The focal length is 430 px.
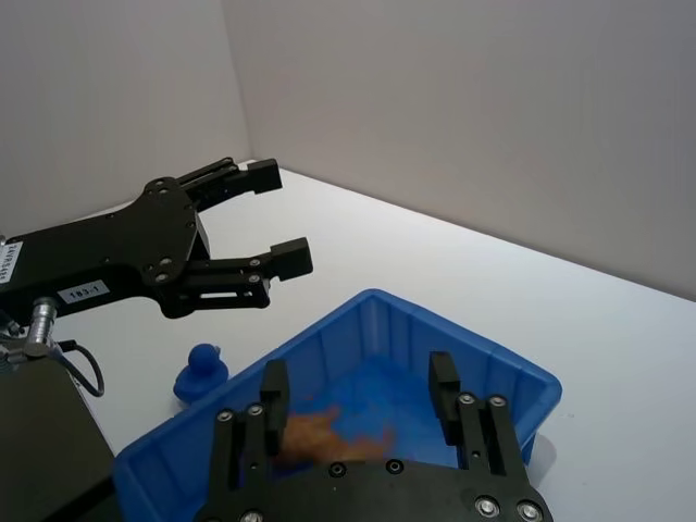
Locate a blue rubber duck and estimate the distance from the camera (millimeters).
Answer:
[203, 364], 376 millimeters

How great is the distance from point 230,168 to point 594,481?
0.326 meters

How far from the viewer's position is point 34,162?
712 mm

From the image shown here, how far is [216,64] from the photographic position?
0.829 metres

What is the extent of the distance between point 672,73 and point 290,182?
58.9 cm

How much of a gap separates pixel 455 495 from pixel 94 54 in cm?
84.4

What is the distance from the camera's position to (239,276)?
0.663ft

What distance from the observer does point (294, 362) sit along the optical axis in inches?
13.34

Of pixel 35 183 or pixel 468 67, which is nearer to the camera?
pixel 468 67

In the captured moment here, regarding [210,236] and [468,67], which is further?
[210,236]

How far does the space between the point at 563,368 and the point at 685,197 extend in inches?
8.31

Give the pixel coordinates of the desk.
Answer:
(457, 273)

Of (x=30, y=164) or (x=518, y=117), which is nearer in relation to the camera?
(x=518, y=117)

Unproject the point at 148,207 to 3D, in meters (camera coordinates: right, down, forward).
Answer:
(-0.108, -0.030, 0.233)

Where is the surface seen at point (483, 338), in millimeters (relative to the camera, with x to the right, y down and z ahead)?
(104, 58, 323)

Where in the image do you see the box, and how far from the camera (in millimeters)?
(489,364), 315 millimeters

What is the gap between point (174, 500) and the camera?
0.294 m

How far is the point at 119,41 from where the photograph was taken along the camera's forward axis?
2.348 feet

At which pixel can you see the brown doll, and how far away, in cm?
(327,436), 31.5 cm

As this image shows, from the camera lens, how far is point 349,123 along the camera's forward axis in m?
0.703

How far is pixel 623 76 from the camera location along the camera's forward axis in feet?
1.340
